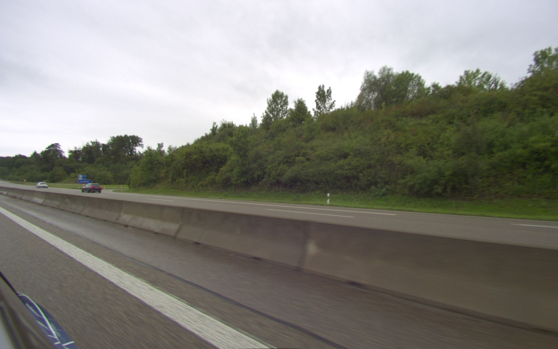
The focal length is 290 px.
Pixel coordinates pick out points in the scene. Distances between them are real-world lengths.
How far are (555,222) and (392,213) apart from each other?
307 inches

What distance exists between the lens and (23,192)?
23.8 metres

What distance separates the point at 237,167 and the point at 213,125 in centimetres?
3236

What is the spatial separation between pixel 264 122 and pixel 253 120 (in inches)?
224

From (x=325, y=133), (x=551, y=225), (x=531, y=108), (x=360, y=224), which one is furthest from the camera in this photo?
(x=325, y=133)

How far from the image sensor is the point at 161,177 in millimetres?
57930

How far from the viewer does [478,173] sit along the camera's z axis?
2103 cm

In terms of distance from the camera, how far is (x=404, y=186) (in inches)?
936

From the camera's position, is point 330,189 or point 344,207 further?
point 330,189

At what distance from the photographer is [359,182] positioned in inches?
1092

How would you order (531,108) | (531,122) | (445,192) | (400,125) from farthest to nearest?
(400,125) → (531,108) → (531,122) → (445,192)

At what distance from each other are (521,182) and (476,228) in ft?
44.3

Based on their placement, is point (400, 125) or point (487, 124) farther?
point (400, 125)

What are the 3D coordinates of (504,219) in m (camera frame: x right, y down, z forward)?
(12.06, 2.35, 15.23)

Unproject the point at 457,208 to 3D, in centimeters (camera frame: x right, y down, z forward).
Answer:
(1307, 247, 2070)

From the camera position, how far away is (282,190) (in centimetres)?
3429

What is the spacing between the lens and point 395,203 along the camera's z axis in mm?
23823

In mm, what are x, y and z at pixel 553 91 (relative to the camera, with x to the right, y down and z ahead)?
(23774, -6781, 24698)

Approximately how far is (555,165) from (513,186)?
2650 mm

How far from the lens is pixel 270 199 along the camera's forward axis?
33478 millimetres

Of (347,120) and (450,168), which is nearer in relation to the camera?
(450,168)

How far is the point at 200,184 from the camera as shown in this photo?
46.6 m

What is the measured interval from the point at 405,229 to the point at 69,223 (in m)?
11.8
